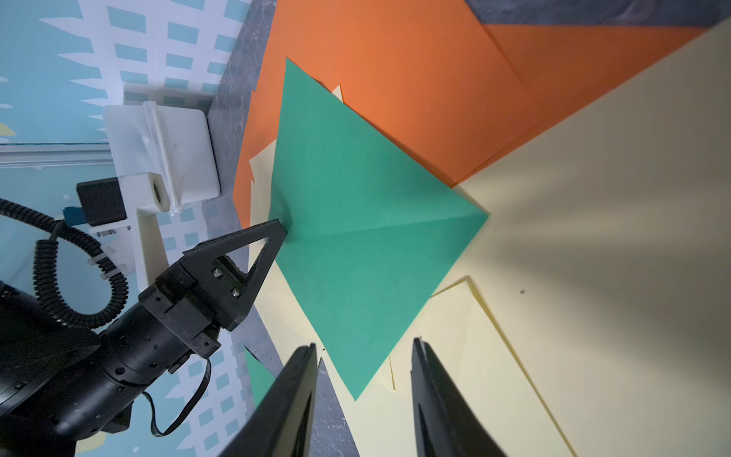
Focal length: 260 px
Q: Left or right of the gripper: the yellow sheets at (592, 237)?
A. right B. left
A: A
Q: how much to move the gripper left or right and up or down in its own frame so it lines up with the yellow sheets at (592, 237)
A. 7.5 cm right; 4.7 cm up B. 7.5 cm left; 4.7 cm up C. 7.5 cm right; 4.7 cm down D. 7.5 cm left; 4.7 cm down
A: A
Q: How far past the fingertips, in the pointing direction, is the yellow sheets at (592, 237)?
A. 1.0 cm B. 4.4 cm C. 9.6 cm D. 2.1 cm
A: A
